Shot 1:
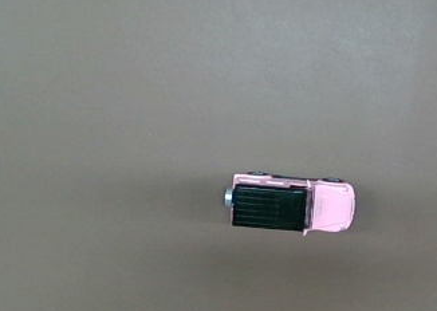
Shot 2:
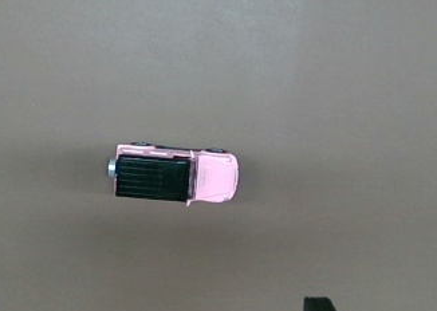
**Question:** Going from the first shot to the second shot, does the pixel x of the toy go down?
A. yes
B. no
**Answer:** A

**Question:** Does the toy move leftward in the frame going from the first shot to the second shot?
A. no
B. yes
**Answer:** B

